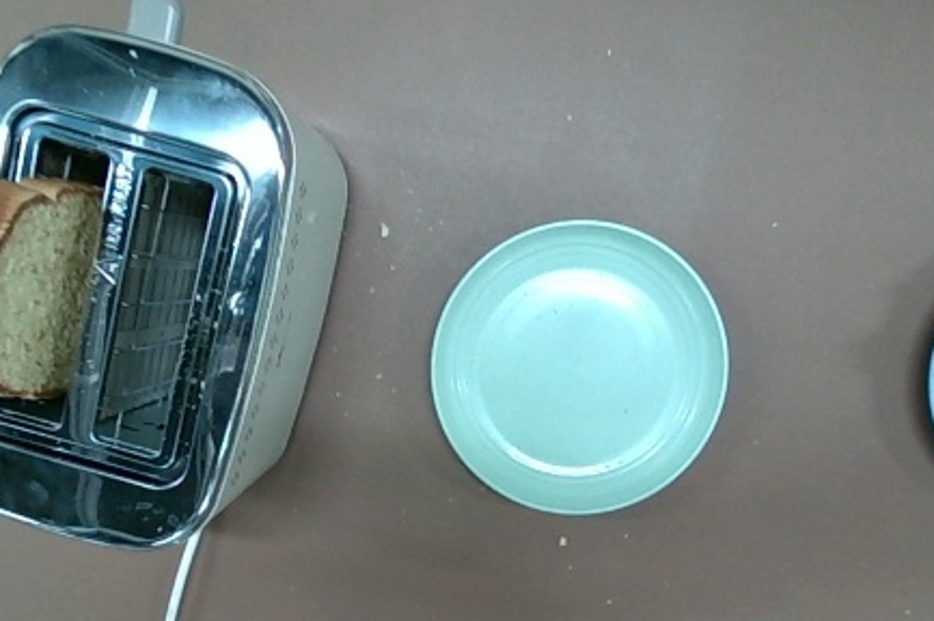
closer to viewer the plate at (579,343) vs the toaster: the toaster
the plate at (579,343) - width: 0.20 metres
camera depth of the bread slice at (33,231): 0.38 metres
